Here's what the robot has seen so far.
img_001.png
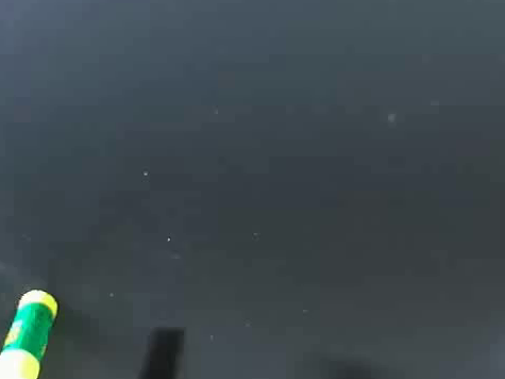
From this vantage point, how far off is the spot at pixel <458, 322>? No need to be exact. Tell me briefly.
69 cm from the camera.
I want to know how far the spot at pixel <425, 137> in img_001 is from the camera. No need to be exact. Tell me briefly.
About 61 cm from the camera.
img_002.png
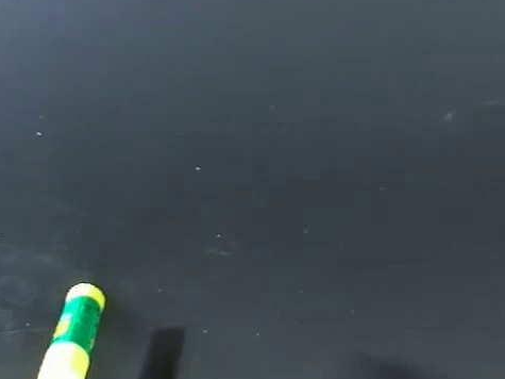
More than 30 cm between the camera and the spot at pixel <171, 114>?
Yes
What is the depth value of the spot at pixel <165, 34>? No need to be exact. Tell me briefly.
Its depth is about 56 cm.
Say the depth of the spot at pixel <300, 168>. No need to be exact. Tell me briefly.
That's 61 cm.
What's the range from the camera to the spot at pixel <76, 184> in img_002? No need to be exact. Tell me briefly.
Roughly 61 cm.
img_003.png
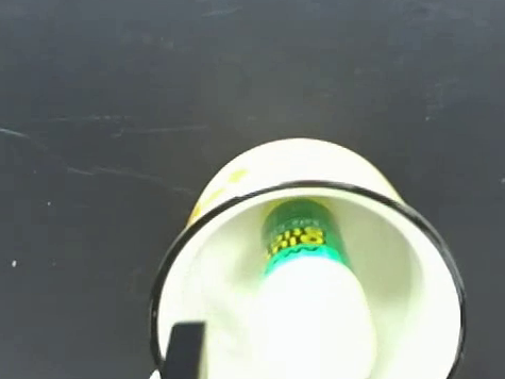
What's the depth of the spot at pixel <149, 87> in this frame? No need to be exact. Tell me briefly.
Looks like 30 cm.
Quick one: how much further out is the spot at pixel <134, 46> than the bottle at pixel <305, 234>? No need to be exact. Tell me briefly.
Roughly 7 cm.
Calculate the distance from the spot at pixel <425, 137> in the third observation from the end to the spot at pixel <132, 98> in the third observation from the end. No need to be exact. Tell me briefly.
approx 23 cm
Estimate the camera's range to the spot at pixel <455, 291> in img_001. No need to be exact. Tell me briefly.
It's 68 cm away.
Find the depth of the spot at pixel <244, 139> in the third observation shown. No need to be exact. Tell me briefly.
It's 30 cm away.
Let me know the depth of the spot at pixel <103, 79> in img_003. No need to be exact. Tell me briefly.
30 cm or so.
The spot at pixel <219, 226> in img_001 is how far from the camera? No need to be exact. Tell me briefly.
Estimated at 63 cm.
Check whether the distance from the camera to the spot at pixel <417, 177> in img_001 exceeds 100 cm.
No
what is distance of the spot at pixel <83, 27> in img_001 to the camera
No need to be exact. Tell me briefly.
56 cm or so.
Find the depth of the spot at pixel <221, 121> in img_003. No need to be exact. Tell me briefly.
30 cm, roughly.
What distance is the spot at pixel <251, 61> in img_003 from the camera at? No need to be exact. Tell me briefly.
I'd say 30 cm.
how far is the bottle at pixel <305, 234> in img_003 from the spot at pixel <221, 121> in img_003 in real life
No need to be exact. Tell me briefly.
Somewhere around 9 cm.
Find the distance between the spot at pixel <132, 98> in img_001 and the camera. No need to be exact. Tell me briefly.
It's about 59 cm away.
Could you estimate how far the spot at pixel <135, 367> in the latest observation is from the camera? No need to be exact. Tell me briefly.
Around 33 cm.
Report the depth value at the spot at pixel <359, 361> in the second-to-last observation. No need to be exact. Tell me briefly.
Depth: 69 cm.
